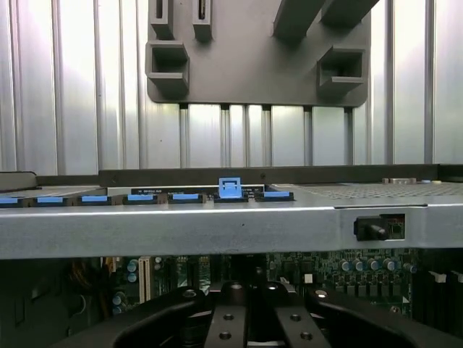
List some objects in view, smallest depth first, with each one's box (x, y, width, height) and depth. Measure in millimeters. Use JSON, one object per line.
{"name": "open metal computer chassis", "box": [0, 165, 463, 94], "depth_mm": 117}
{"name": "blue plastic clip", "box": [81, 196, 27, 6], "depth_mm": 126}
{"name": "blue plastic clip", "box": [37, 196, 27, 8], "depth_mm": 126}
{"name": "blue plastic clip", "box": [127, 194, 26, 7], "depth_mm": 127}
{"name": "blue plastic clip", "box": [172, 194, 27, 6], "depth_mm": 128}
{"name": "blue plastic clip", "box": [263, 191, 27, 7], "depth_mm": 128}
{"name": "blue plastic clip", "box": [218, 178, 24, 21], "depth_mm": 140}
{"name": "green circuit board", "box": [111, 249, 306, 68], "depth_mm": 257}

